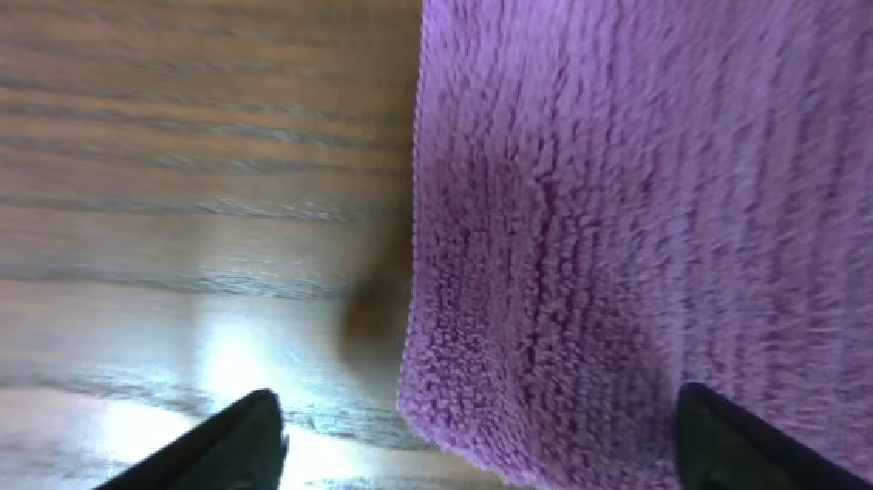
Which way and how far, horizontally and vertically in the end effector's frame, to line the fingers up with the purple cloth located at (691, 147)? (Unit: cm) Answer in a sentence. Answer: The gripper should go 4.3 cm to the right and 4.8 cm up.
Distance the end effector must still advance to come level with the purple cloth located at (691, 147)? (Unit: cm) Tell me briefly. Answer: Approx. 2.4 cm.
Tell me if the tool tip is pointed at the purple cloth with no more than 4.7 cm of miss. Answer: no
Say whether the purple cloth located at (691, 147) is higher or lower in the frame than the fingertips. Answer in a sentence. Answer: In the frame, the purple cloth located at (691, 147) appears higher than the fingertips.
